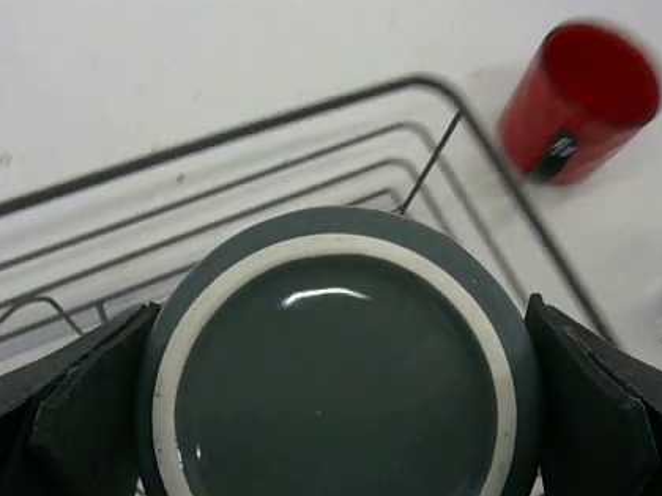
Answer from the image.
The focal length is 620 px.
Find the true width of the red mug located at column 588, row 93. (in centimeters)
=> 8.0 cm
